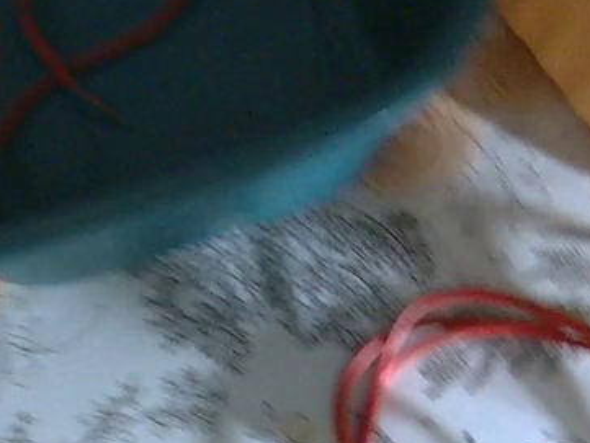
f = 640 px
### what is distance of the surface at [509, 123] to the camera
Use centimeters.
about 19.6 centimeters

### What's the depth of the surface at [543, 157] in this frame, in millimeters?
about 192 millimeters

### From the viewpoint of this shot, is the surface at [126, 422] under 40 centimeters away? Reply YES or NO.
YES

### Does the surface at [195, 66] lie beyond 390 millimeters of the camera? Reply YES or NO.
NO

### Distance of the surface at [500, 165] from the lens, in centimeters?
about 19.1 centimeters

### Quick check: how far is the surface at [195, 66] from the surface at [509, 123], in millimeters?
about 95 millimeters

